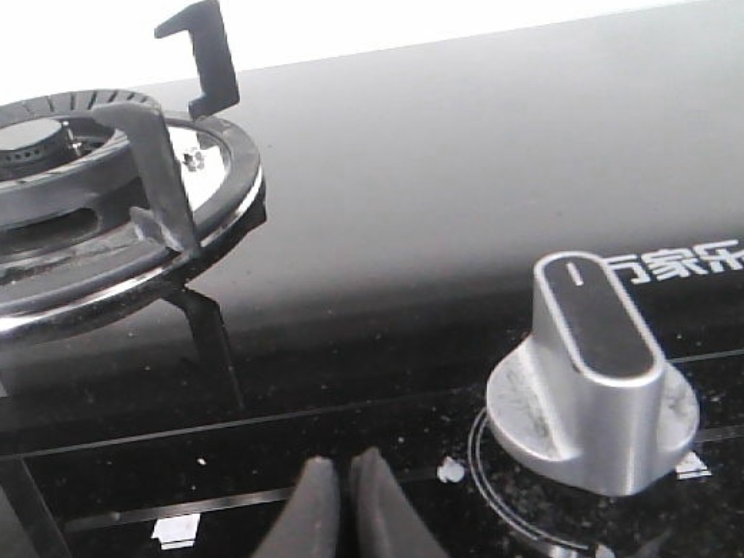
In the eye-in-hand camera, how far vertically is the knob from the gripper's approach line in cm?
Just 1.6 centimeters up.
How far does the TCP still need to travel forward to reach the level of the knob in cm?
Looks like 1.8 centimeters.
In this wrist-cam shot, is the knob right of the fingers? (yes/no)
yes
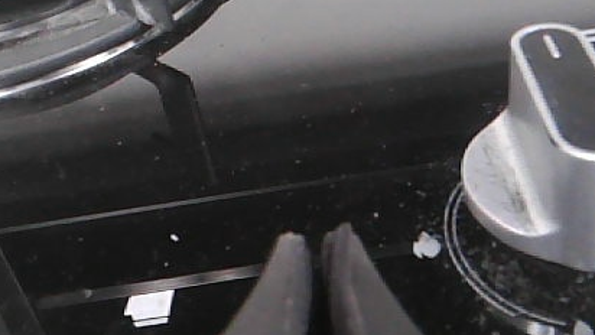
In the eye-in-hand camera, how far vertically is the silver control knob from the gripper's approach line in cm?
Just 1.6 centimeters up.
How far does the TCP still need to travel forward to reach the level of the silver control knob in cm?
Looks like 1.8 centimeters.
In this wrist-cam shot, is the silver control knob right of the fingers? (yes/no)
yes
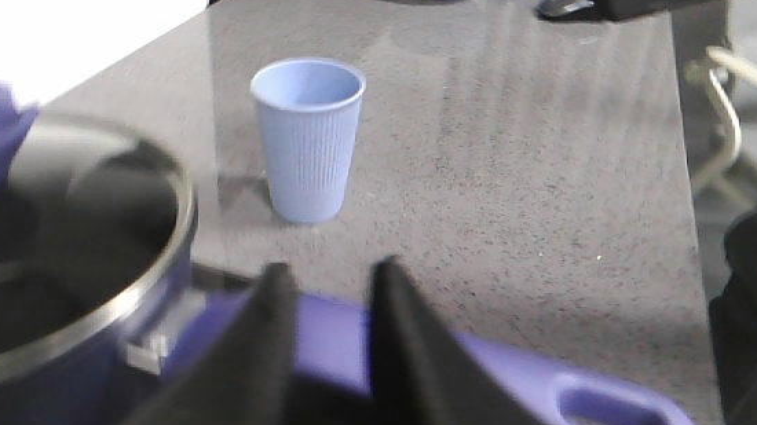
How far does the TCP still need to travel forward to reach the level of the ribbed light-blue cup in cm?
Looks like 34.7 centimeters.
In this wrist-cam shot, is the ribbed light-blue cup right of the fingers? (yes/no)
no
